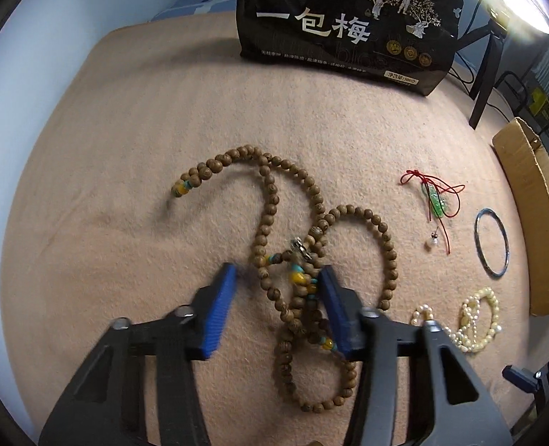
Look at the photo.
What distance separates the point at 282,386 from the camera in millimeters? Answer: about 99 millimeters
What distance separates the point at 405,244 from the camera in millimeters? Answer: about 130 millimeters
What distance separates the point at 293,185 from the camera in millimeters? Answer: about 137 millimeters
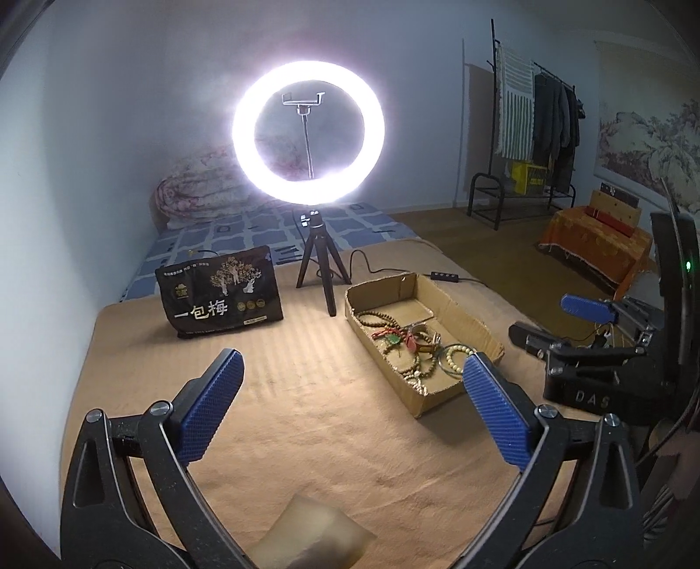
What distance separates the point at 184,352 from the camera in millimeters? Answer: about 431 millimeters
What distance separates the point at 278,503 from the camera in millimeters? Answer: about 226 millimeters
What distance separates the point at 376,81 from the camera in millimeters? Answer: about 1469 millimeters
